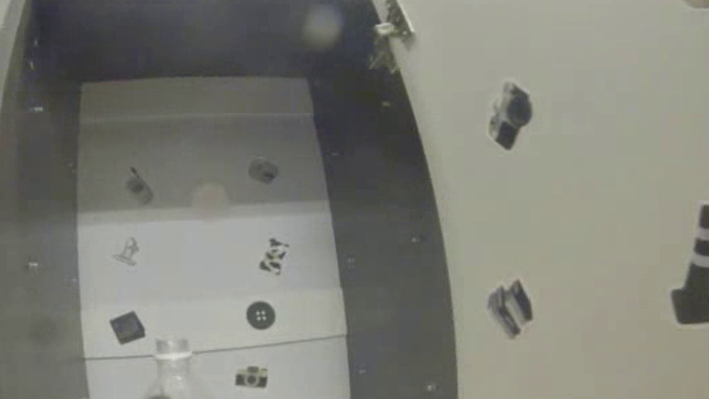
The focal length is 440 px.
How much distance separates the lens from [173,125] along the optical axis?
615 millimetres

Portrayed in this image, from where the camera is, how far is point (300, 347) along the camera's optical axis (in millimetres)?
566

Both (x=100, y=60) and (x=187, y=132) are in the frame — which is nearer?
(x=100, y=60)

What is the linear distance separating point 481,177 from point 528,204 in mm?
55

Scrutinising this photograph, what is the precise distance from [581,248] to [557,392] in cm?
10.6

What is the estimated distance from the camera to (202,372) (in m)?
0.500

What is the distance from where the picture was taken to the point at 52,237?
14.46 inches

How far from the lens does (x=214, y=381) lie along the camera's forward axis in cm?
50.2

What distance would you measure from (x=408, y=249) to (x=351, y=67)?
280 mm

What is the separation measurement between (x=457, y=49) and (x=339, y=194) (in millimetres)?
331

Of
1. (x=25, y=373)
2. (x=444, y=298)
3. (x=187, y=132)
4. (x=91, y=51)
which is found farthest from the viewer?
(x=187, y=132)

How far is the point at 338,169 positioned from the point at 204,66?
0.271 meters

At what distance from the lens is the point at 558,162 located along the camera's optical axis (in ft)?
0.860

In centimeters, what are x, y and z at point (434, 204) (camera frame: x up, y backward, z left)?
(-0.5, -40.4, -7.6)

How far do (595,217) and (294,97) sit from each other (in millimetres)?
577

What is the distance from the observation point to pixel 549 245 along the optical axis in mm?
270

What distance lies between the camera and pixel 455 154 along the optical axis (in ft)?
1.180

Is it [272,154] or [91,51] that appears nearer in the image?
[91,51]

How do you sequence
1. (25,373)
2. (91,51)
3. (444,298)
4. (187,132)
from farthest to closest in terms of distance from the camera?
1. (187,132)
2. (91,51)
3. (444,298)
4. (25,373)

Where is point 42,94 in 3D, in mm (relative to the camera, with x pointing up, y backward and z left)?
(133, -348, 304)

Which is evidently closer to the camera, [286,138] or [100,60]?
[100,60]

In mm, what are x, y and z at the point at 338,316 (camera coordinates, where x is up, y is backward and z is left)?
(-188, -603, 18)

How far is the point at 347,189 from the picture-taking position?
596mm
